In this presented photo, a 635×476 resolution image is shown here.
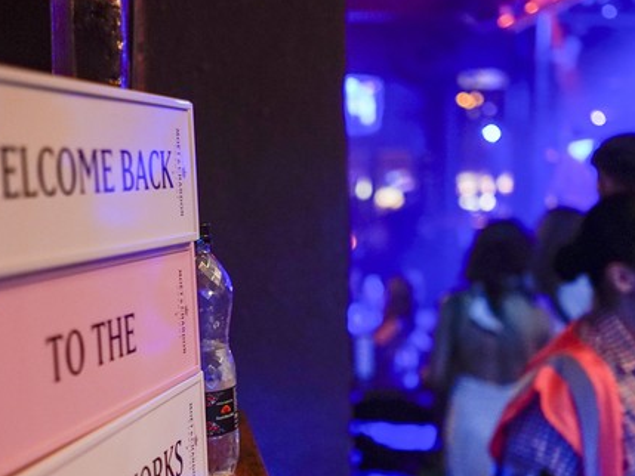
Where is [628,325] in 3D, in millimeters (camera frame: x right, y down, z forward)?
(876, 249, 2535)

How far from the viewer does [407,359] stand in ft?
28.1

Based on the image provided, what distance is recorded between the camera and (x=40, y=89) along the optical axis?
919 millimetres

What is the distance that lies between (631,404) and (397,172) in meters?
11.1

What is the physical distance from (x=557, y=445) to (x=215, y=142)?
1185mm

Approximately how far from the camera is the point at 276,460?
2.43 metres

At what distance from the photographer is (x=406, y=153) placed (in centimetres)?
1333

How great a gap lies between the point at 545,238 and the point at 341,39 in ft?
8.95

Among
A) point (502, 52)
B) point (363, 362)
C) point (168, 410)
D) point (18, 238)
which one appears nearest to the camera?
point (18, 238)

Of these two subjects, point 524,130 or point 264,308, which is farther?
point 524,130

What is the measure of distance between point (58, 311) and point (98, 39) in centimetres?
79

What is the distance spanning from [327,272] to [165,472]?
1.30 meters

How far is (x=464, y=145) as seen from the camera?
1218 centimetres

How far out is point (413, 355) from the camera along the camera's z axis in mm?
8662

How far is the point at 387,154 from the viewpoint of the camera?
43.7 ft

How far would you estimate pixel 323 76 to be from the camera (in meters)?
2.41

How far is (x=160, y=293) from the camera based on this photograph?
1.20m

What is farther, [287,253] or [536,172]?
[536,172]

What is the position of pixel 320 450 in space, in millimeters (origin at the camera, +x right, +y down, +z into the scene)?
(8, 586, 2460)

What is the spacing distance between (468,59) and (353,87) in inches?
58.3

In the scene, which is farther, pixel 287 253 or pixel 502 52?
pixel 502 52

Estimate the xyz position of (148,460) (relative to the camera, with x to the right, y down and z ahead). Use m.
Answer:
(-0.21, 0.28, 1.12)

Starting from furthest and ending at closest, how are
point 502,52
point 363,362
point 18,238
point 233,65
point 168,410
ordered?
point 502,52, point 363,362, point 233,65, point 168,410, point 18,238
